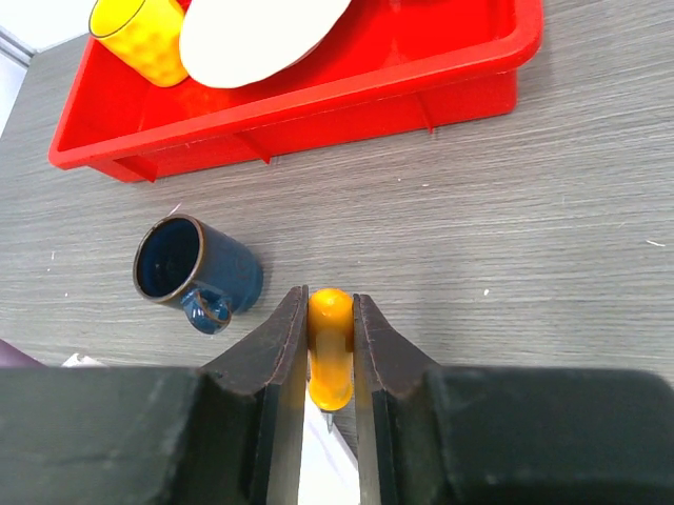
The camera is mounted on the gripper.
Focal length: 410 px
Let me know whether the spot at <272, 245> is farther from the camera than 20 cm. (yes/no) yes
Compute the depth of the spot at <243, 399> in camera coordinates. approx. 4.4 cm
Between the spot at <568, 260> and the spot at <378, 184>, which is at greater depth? the spot at <378, 184>
